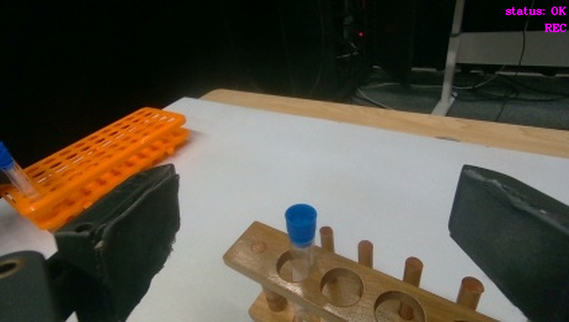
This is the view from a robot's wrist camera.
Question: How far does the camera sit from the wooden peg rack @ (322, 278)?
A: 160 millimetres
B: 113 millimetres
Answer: A

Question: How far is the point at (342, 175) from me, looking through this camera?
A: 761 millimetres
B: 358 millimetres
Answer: B

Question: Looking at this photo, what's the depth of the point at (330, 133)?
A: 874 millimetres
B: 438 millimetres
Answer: B

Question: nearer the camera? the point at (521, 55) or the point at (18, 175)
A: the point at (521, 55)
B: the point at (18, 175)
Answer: B

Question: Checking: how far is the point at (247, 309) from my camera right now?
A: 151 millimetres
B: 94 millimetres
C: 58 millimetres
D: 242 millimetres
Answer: D

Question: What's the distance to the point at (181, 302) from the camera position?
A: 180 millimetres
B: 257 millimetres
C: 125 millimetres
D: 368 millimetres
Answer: B

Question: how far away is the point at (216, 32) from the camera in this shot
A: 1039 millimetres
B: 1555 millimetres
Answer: B

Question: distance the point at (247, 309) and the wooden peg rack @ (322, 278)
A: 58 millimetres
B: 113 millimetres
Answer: B

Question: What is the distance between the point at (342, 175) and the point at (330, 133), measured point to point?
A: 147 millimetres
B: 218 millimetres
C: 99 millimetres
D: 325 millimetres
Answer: C

